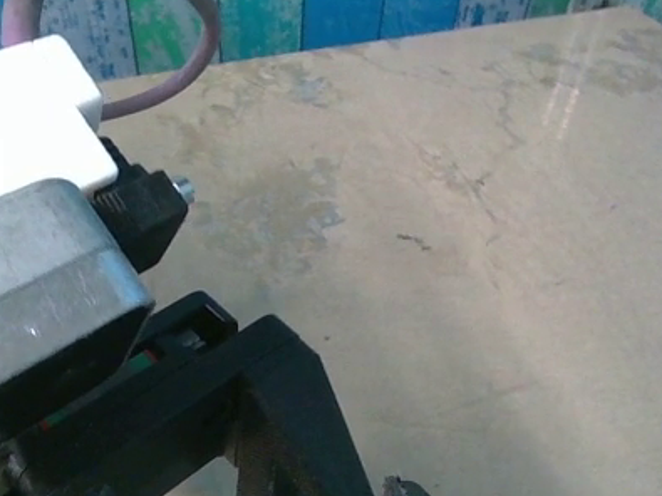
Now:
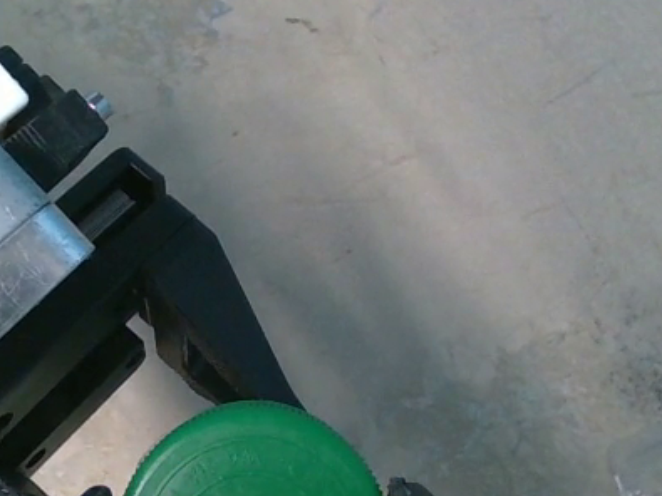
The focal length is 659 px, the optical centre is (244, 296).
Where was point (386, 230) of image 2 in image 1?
[485, 468]
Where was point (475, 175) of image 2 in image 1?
[600, 420]
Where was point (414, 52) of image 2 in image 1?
[534, 281]
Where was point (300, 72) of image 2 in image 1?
[406, 287]
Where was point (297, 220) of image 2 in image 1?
[381, 440]
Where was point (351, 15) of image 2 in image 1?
[467, 239]
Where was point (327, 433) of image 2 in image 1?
moved
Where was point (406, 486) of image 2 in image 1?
on the gripper
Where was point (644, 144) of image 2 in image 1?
out of view
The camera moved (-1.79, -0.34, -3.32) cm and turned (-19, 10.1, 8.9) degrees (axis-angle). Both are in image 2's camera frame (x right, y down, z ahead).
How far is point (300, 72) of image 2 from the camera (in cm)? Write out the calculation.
Match in image 1: (406, 287)
Lens distortion: small
Without the rotation = (406, 287) rotated by (19, -10.1, -8.9) degrees = (272, 45)
Parallax in x = 272 - 300 = -28 px
Pixels from centre = 272 - 244 = 28 px
Depth = (focal length · move right - pixels from centre · move ahead) / parallax = (659 · (-1.79) - 28 · (-3.32)) / (-28) = (-1179.61 - (-92.96)) / (-28) = -1086.65 / (-28) = 38.8 cm
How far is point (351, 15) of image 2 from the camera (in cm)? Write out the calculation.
Match in image 1: (467, 239)
Lens distortion: small
Without the rotation = (467, 239) rotated by (19, -10.1, -8.9) degrees = (328, -16)
Parallax in y = -16 - 15 = -31 px
Pixels from centre = -16 - 296 = -312 px
Depth = (focal length · move down - pixels from centre · move ahead) / parallax = (659 · (-0.34) - (-312) · (-3.32)) / (-31) = (-224.06 - 1035.84) / (-31) = -1259.9 / (-31) = 40.6 cm
